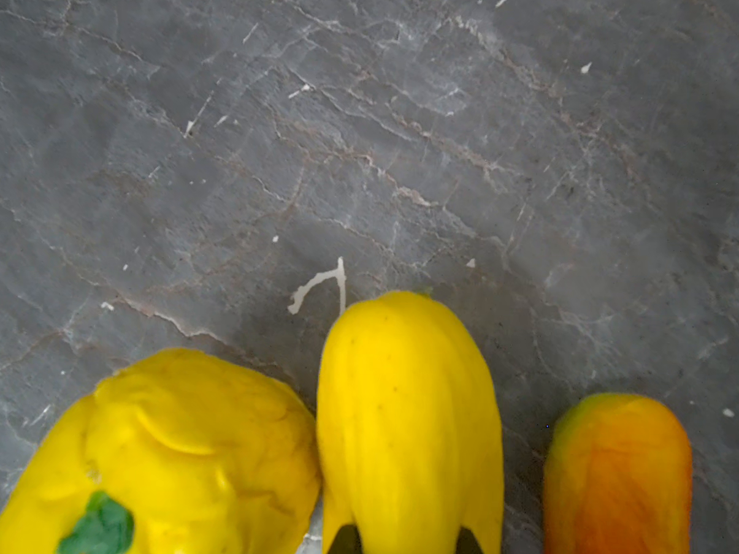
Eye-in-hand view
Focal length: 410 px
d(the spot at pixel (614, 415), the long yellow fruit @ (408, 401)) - 0.065 m
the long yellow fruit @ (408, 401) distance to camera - 0.085 m
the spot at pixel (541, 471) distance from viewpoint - 0.126 m
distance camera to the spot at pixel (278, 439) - 0.108 m
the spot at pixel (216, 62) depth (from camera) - 0.167 m
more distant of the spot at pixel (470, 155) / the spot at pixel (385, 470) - the spot at pixel (470, 155)
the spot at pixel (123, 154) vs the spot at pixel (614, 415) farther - the spot at pixel (123, 154)
